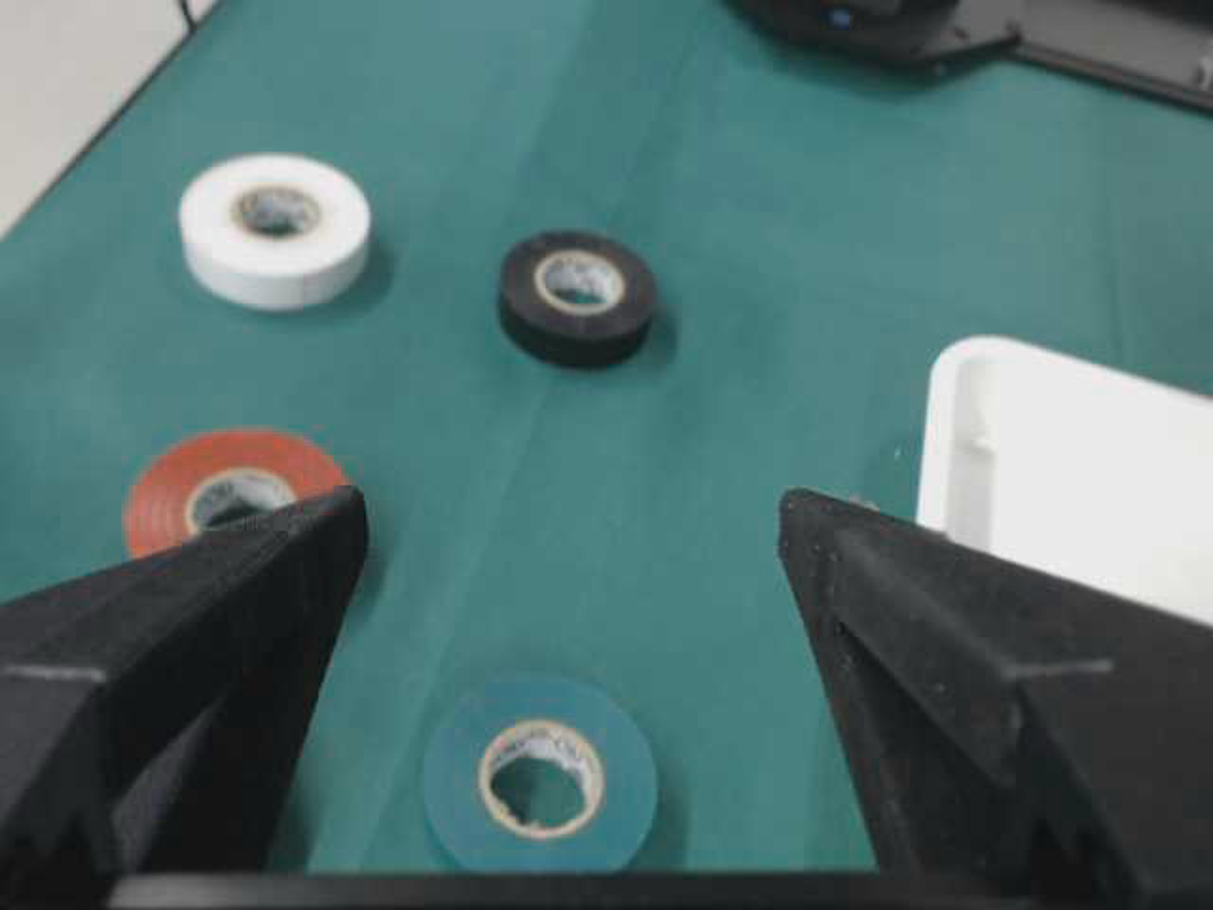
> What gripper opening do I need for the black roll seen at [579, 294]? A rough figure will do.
Just about 6 cm.
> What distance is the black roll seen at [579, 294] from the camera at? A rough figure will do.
The depth is 52 cm.
